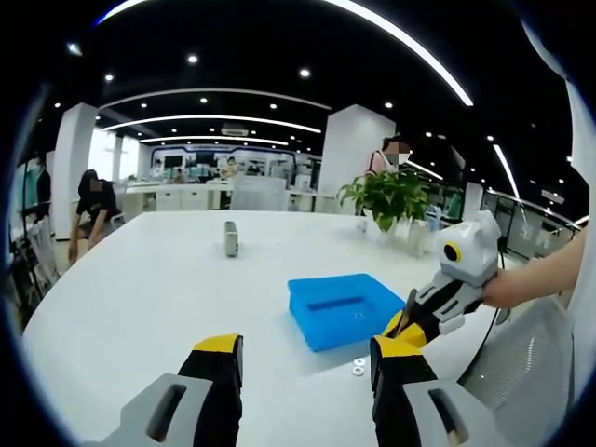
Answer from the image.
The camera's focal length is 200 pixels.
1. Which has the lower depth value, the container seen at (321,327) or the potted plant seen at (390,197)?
The container is closer.
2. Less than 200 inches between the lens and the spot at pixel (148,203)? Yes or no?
yes
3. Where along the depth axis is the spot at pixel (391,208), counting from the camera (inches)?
28 inches, roughly.
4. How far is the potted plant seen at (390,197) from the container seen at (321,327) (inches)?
My estimate is 23 inches.
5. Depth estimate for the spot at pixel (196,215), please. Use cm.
About 86 centimeters from the camera.
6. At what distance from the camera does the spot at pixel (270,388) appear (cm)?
That's 18 centimeters.
